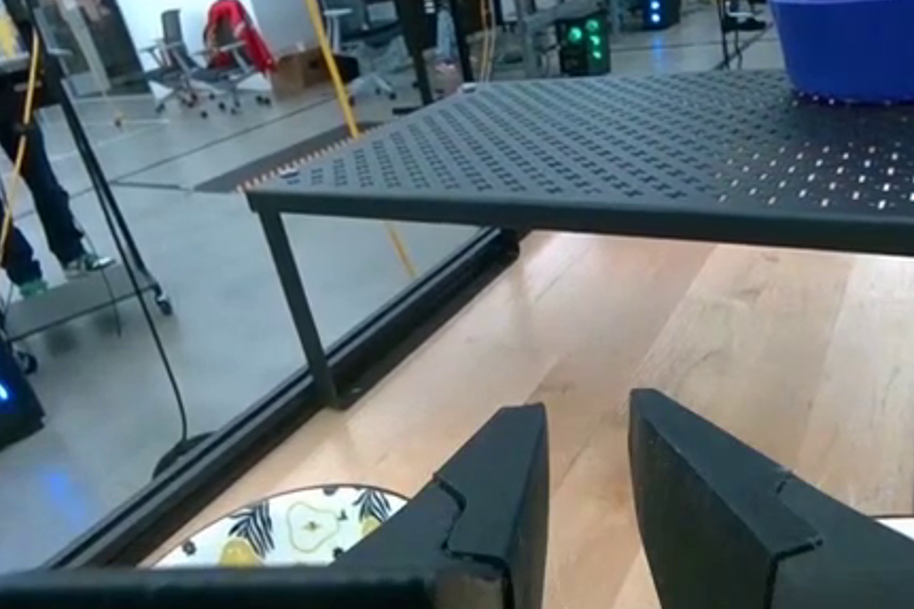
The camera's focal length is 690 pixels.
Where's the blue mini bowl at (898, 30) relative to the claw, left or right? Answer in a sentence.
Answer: Aligning the TCP with the blue mini bowl at (898, 30) requires a shift to the right.
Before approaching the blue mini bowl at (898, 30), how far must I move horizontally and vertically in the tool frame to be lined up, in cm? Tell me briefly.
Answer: The gripper should go 13.9 centimetres right and 6.1 centimetres up.
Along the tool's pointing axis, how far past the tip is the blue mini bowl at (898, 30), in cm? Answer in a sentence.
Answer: Along the tool axis, the blue mini bowl at (898, 30) sits beyond the tool tip by 18.9 centimetres.
